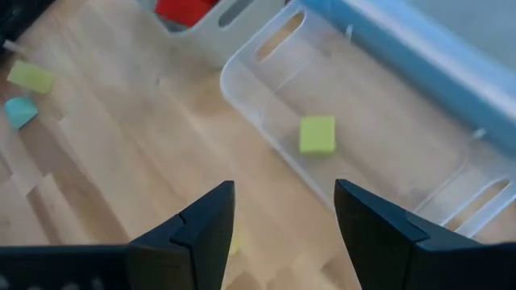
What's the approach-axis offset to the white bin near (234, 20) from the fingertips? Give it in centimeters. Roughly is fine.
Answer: 18 centimeters
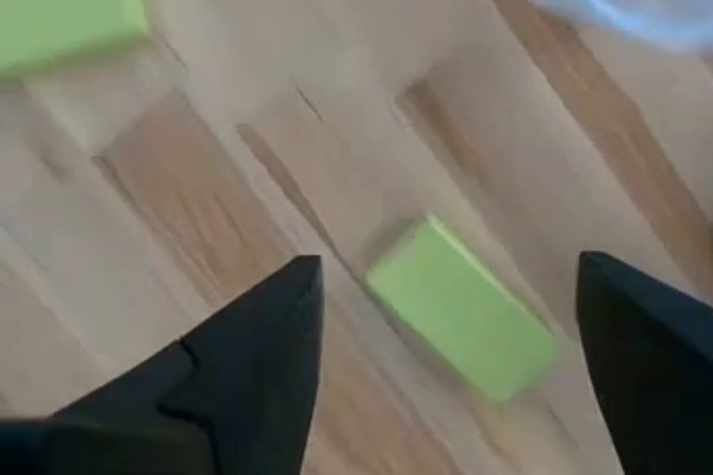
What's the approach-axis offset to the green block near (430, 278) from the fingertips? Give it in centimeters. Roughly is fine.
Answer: 9 centimeters
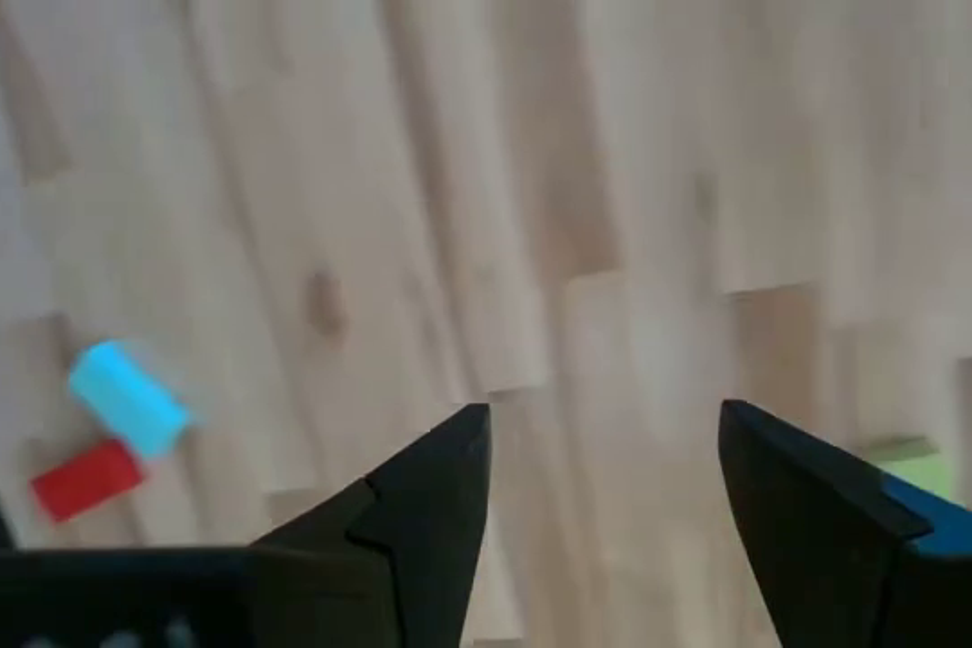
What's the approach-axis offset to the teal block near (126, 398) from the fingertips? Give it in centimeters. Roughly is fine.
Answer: 18 centimeters
